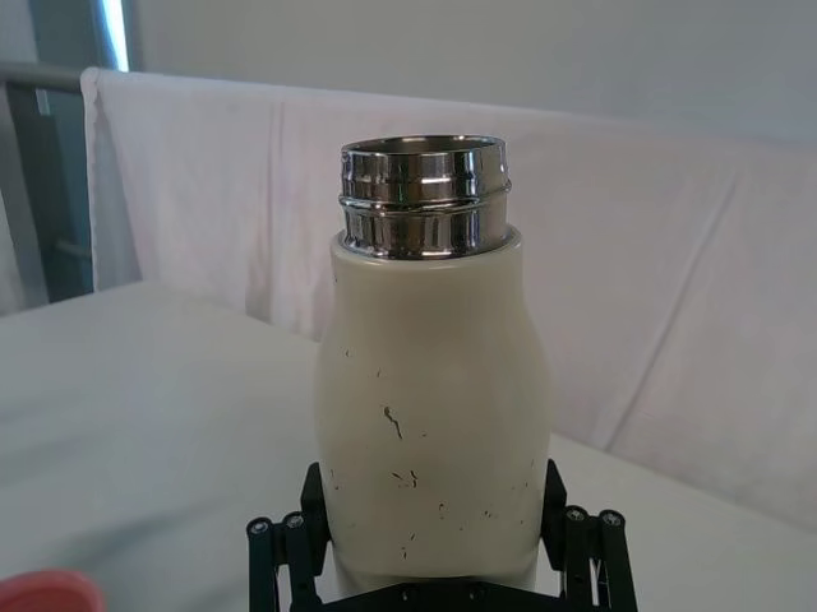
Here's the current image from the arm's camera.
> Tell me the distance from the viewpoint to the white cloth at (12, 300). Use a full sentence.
In camera coordinates, the white cloth at (12, 300) has a depth of 42.9 inches.
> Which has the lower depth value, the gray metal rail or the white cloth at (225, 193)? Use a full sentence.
In the comparison between the gray metal rail and the white cloth at (225, 193), the closer to the camera is the white cloth.
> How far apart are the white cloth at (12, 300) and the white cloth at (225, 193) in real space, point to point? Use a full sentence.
In the real scene, the white cloth at (12, 300) and the white cloth at (225, 193) are separated by 27.5 inches, point to point.
